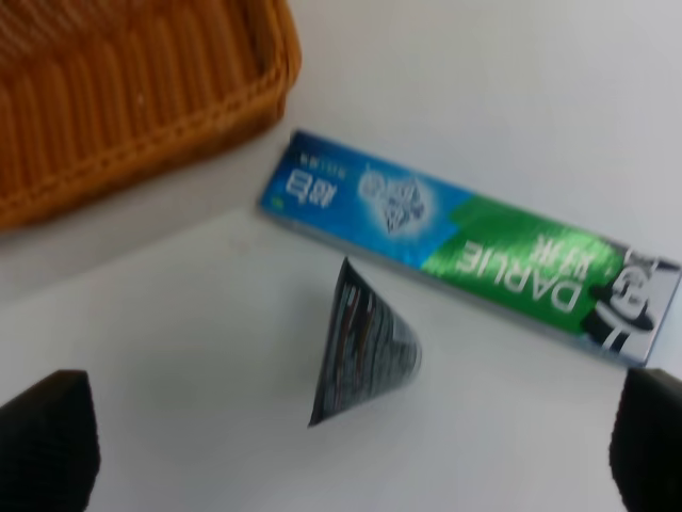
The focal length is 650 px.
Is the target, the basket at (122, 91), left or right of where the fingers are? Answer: left
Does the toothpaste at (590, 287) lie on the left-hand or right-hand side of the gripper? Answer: I'm going with right.
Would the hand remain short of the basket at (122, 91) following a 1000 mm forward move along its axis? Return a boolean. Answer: false
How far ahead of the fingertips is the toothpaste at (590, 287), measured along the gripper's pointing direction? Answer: Roughly 205 mm ahead of the tips.
